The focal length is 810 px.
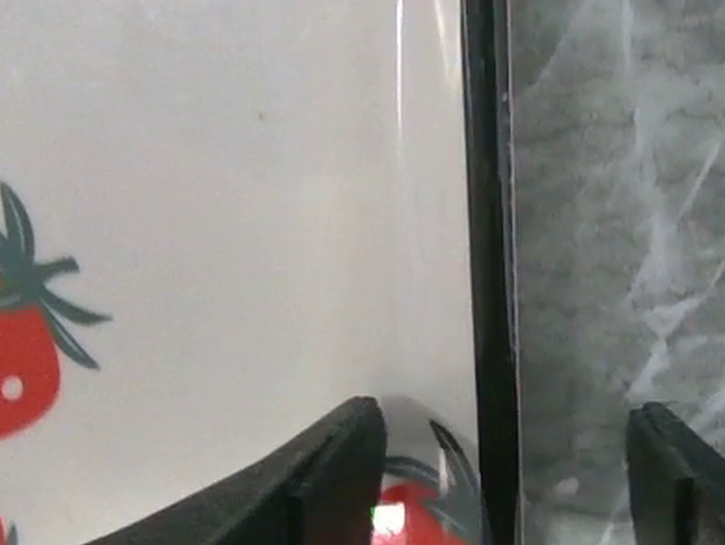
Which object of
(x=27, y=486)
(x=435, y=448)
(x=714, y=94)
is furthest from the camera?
(x=27, y=486)

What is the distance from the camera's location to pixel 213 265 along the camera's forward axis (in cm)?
15.6

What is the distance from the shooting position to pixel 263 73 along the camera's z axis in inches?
5.76

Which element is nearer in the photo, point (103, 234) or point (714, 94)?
point (714, 94)

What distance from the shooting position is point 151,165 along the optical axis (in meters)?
0.156

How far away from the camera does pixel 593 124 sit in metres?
0.134

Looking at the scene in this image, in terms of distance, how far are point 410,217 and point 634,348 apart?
0.046 meters

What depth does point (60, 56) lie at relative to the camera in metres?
0.157

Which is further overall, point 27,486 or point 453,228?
point 27,486

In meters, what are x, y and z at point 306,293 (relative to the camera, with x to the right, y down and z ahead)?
(-0.009, 0.004, 0.152)

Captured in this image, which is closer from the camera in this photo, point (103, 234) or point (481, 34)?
point (481, 34)

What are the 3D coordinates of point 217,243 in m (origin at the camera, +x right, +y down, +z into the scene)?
(-0.025, -0.005, 0.155)

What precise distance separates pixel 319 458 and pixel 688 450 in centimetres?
5.3

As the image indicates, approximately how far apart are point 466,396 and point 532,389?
0.012 metres

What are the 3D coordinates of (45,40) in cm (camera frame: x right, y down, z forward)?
(-5.3, -4.0, 15.7)

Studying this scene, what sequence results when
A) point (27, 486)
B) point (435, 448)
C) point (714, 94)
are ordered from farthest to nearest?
1. point (27, 486)
2. point (435, 448)
3. point (714, 94)

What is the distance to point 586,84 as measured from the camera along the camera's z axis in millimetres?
134

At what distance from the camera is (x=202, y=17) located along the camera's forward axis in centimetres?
14.8

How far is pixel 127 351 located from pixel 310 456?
0.060m

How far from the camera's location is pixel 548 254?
5.53 inches

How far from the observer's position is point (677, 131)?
13.1 cm

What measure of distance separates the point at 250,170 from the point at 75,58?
36 millimetres

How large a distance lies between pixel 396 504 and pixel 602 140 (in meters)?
0.078
